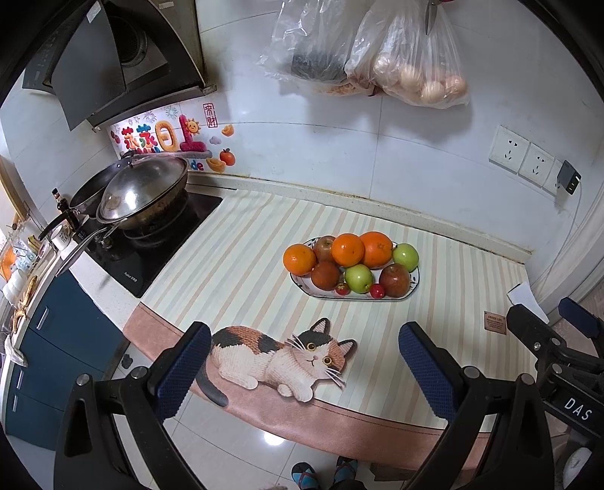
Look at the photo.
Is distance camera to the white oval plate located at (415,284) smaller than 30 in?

Yes

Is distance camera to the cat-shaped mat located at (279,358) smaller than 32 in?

Yes

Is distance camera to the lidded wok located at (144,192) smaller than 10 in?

No

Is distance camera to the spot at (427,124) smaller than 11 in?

No

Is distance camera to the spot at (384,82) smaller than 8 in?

No

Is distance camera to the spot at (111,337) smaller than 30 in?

No

